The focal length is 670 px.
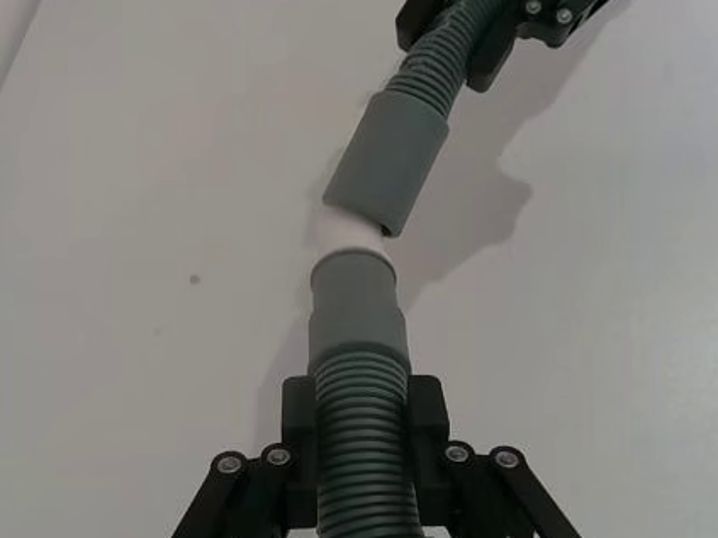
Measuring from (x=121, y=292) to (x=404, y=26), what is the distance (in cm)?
16.4

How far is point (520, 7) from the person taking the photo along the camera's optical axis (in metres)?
0.207

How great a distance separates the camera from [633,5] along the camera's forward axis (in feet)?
1.131

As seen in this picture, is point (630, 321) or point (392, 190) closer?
point (392, 190)

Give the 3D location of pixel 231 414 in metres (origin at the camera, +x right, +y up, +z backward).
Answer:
(-0.048, -0.056, -0.249)

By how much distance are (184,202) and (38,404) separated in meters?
0.113

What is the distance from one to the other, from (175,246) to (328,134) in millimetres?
95

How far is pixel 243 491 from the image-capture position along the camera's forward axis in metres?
0.136

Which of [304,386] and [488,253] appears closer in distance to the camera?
[304,386]

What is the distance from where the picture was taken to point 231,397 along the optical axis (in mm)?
254

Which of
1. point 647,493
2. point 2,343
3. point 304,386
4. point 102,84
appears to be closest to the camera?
point 304,386

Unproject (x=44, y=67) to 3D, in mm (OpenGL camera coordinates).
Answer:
(-183, 117, -390)

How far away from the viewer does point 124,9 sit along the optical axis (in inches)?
16.64

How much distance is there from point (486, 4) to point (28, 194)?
23.9 cm

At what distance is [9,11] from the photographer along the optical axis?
0.422 metres

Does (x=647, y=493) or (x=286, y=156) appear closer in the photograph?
(x=647, y=493)

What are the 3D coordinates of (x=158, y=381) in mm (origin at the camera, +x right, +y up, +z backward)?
(-79, -44, -260)

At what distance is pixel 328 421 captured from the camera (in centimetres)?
15.3

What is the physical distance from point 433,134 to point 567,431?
0.119 m

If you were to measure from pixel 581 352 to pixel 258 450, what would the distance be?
12.8cm

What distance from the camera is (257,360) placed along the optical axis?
0.263 m

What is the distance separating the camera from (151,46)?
0.397 m

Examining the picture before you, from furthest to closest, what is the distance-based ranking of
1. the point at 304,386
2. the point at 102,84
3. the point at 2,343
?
the point at 102,84, the point at 2,343, the point at 304,386
